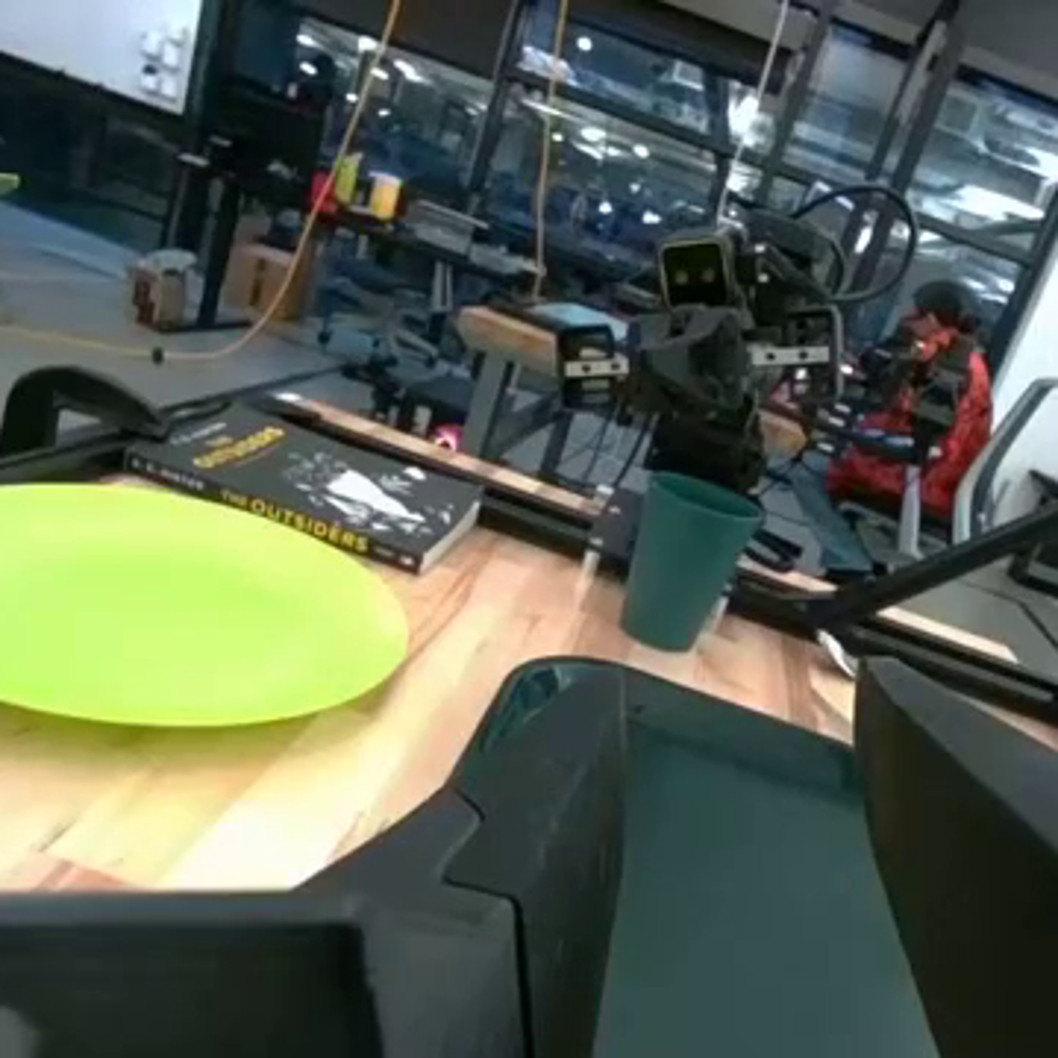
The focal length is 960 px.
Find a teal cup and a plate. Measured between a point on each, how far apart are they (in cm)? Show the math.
Teal cup: pixel (703, 518), depth ≈ 62.0 cm
Plate: pixel (116, 603), depth ≈ 47.4 cm
Difference across the image ≈ 30.6 cm
Depth difference = 62.0 - 47.4 = 14.6 cm
Total distance = √(difference across the image² + depth difference²) = √(30.6² + 14.6²) = 33.9 cm
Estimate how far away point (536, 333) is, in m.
2.04
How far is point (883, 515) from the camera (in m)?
3.42
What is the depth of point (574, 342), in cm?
62.3
